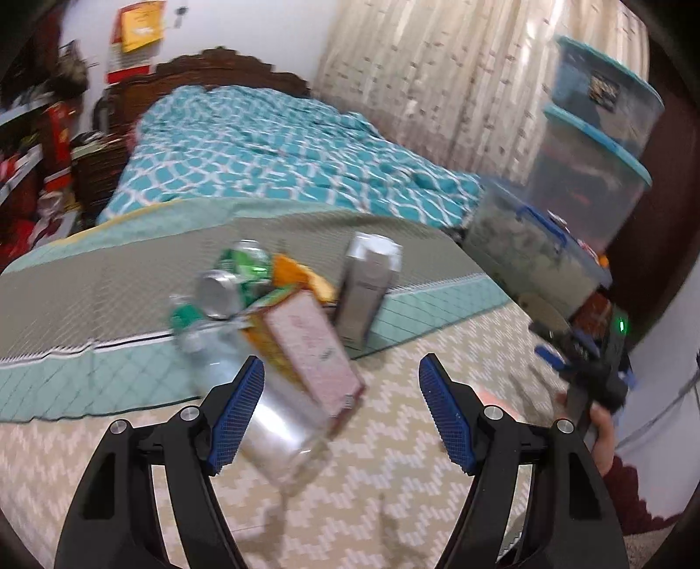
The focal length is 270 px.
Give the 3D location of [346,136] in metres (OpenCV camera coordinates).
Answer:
(0.016, -0.874, 1.313)

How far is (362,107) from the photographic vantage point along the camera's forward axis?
5.267 ft

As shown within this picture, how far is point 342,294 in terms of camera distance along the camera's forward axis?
26.5cm

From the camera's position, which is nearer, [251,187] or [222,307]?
[222,307]

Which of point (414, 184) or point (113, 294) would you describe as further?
point (414, 184)

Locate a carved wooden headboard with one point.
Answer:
(227, 69)

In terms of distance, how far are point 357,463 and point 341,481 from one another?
0.079 ft

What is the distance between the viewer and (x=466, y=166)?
1.247m

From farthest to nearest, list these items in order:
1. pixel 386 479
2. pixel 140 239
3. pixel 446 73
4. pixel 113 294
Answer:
pixel 446 73
pixel 140 239
pixel 113 294
pixel 386 479

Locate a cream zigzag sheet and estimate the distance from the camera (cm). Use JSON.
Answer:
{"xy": [436, 459], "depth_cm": 22.8}

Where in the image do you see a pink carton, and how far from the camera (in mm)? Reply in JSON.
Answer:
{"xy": [314, 349], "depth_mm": 219}

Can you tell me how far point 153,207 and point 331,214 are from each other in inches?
14.93

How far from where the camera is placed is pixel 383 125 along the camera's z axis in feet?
5.098

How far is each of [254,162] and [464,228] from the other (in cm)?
72.2

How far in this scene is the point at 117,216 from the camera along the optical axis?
1.297ft

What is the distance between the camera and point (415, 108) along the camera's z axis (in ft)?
4.392

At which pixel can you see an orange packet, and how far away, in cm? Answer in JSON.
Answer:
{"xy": [302, 273], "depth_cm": 29.8}

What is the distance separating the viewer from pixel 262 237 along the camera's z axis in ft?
1.473

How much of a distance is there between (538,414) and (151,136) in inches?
71.24

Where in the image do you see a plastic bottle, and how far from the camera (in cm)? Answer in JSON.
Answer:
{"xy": [281, 420], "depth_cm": 17.5}

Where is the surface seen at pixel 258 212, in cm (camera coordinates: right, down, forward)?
(-16.5, -16.1, 49.2)

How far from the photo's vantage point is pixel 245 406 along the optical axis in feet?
0.296

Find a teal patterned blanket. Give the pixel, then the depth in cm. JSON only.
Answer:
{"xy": [263, 149], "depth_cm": 94.0}
